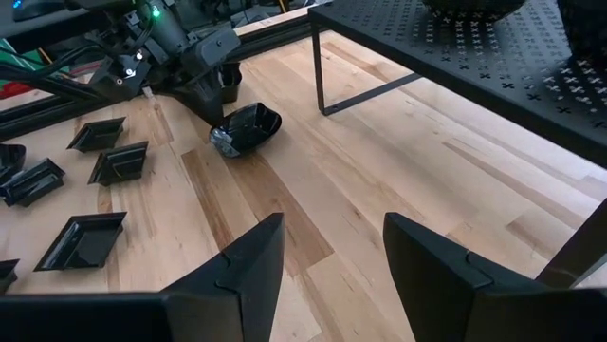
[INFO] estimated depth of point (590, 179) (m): 0.291
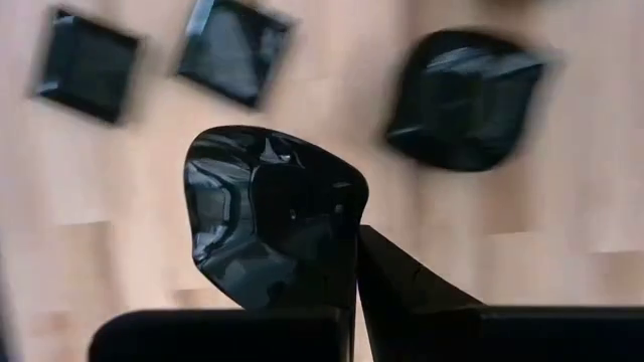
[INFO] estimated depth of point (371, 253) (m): 0.082
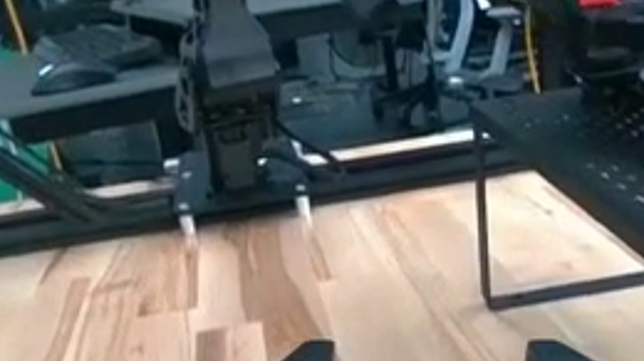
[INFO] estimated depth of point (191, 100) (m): 0.721
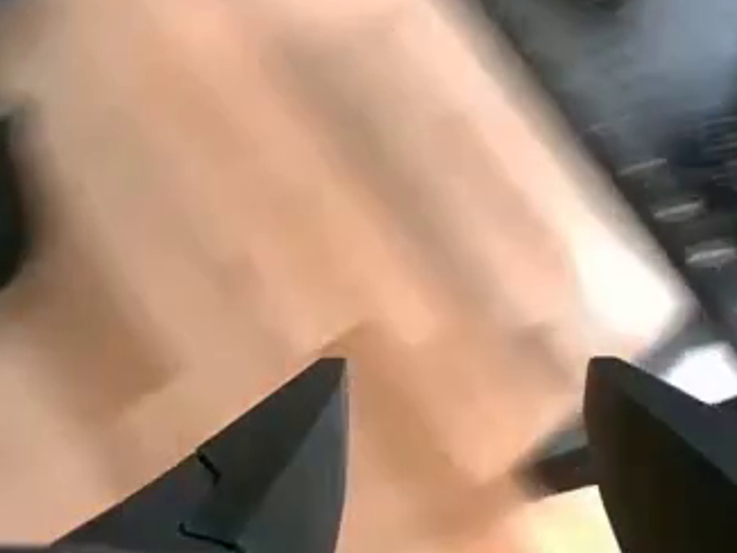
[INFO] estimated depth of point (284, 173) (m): 0.331
